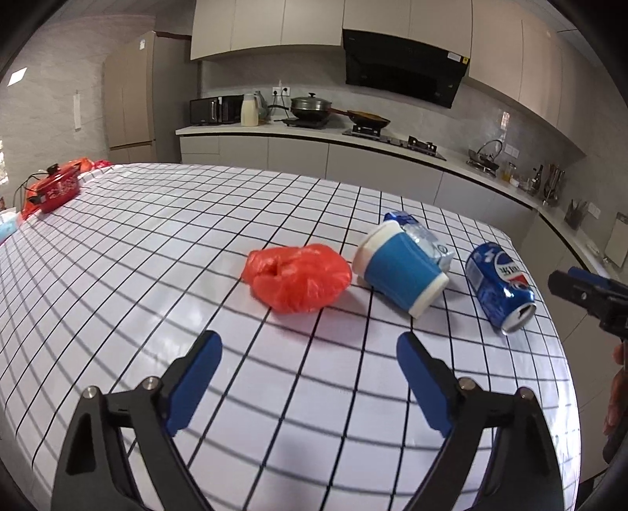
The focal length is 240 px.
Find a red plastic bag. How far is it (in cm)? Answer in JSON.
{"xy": [293, 279], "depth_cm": 18.3}
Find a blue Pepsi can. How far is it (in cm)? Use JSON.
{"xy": [502, 290], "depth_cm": 19.4}
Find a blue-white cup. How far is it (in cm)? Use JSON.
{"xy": [387, 260], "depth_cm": 21.6}
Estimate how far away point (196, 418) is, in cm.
13.4
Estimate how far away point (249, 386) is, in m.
0.160
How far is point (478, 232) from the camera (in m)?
0.391
